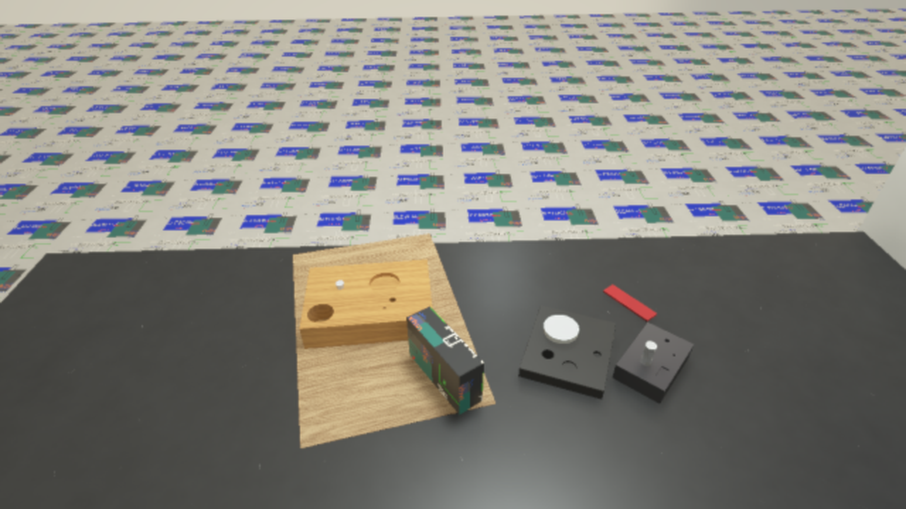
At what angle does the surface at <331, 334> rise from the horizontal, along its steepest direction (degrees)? 89
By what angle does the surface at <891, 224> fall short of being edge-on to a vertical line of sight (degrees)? 0
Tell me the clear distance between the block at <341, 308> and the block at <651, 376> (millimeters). 257
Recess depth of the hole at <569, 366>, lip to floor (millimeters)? 3
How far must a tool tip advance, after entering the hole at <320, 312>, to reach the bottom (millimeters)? 31
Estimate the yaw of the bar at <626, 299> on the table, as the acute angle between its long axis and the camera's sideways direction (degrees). 53
